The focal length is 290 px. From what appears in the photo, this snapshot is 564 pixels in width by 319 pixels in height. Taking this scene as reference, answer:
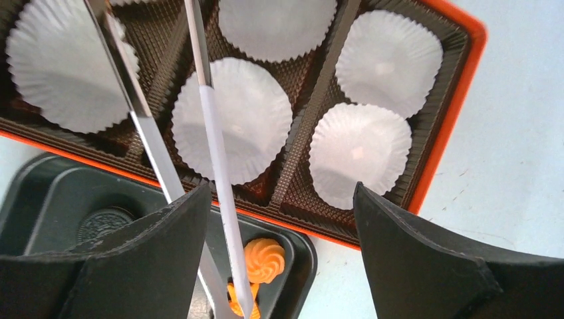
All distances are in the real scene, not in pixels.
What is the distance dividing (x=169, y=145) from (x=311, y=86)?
4.63 inches

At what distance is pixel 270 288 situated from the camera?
26.6 cm

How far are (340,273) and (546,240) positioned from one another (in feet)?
0.84

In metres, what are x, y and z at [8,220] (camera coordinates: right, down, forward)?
(-0.195, 0.043, 0.201)

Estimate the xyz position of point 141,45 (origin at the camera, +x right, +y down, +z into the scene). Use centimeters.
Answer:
(-10.3, -8.2, 20.5)

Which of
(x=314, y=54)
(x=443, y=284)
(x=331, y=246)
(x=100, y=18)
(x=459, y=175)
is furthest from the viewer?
(x=459, y=175)

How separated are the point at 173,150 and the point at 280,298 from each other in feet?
0.55

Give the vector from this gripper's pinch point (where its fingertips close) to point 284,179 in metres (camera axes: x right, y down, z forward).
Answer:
(0.002, -0.002, 0.064)

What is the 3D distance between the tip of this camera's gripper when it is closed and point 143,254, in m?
0.08

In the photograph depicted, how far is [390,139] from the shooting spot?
25.8cm

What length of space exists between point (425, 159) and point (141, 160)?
216mm

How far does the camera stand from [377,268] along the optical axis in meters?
0.11

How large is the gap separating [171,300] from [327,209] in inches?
7.19

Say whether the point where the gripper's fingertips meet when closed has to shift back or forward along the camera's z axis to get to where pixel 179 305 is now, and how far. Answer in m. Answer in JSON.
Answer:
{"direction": "back", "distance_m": 0.044}

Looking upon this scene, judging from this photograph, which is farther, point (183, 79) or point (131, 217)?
point (131, 217)

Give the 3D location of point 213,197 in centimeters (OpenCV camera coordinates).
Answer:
(-5.6, 3.0, 22.6)

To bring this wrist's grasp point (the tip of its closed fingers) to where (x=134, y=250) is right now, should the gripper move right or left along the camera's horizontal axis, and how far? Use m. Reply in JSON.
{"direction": "left", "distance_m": 0.037}

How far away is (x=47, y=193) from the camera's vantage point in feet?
0.72

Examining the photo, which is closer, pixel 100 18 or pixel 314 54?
pixel 100 18

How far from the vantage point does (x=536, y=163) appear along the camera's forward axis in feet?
1.03

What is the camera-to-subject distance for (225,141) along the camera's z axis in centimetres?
23.9

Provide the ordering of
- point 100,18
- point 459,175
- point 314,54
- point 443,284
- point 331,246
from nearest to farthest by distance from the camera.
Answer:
point 443,284 < point 100,18 < point 314,54 < point 331,246 < point 459,175

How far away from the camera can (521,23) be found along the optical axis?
0.29 metres

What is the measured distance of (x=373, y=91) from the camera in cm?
25.8

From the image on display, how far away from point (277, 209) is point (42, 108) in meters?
0.18

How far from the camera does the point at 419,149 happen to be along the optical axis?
0.24 meters

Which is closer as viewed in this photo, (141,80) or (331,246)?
(141,80)
